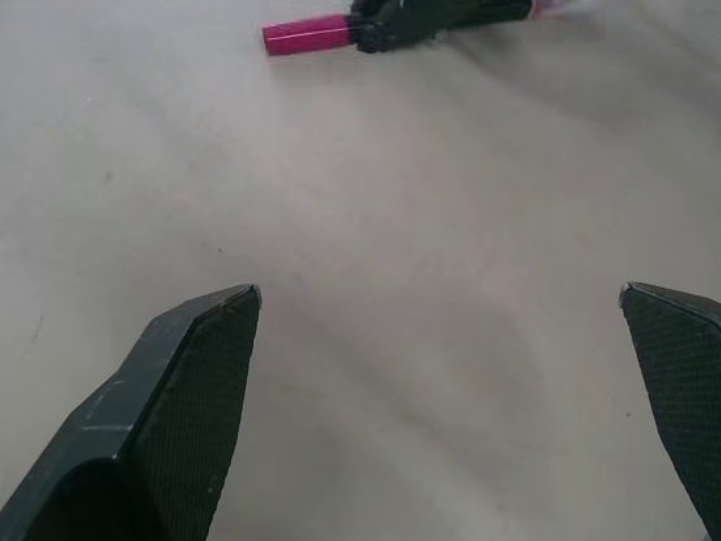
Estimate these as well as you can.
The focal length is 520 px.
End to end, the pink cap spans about 3 cm.
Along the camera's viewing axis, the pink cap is 18 cm out.
